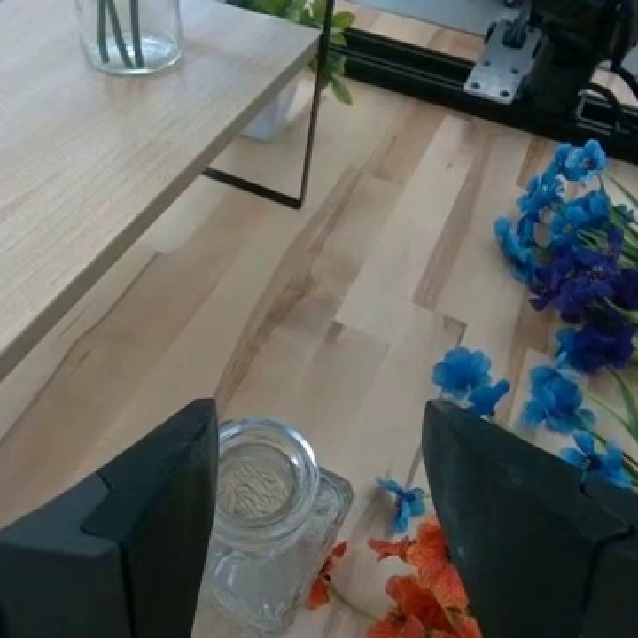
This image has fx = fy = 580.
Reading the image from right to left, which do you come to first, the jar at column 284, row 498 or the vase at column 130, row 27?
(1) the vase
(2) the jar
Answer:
(2) the jar
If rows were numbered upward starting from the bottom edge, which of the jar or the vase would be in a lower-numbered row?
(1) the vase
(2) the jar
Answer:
(2) the jar
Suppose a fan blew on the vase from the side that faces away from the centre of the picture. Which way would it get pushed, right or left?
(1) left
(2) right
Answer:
(2) right
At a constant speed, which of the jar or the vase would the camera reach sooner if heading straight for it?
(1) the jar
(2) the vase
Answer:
(1) the jar
